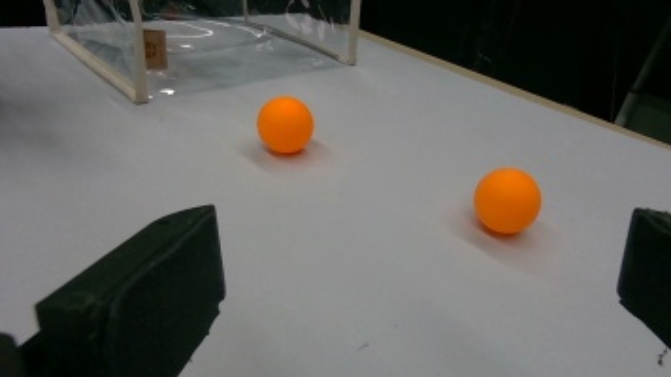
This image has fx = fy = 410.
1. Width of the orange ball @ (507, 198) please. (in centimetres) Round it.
Around 4 cm, I'd say.
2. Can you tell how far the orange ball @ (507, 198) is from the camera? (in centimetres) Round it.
The orange ball @ (507, 198) sits about 24 cm away.
